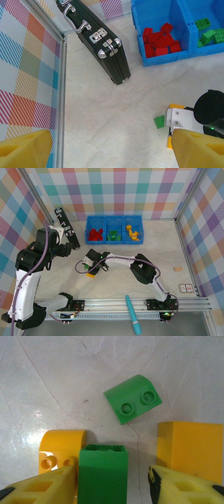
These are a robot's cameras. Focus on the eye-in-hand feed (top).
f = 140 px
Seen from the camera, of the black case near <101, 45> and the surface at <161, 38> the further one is the surface at <161, 38>.
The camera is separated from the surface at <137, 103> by 47 cm.
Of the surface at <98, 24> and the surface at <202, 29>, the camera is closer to the surface at <98, 24>.
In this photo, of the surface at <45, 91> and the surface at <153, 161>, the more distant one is the surface at <45, 91>.
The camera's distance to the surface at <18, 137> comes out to 8 cm.
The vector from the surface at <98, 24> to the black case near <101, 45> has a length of 7 cm.
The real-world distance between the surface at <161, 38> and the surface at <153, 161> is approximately 40 cm.
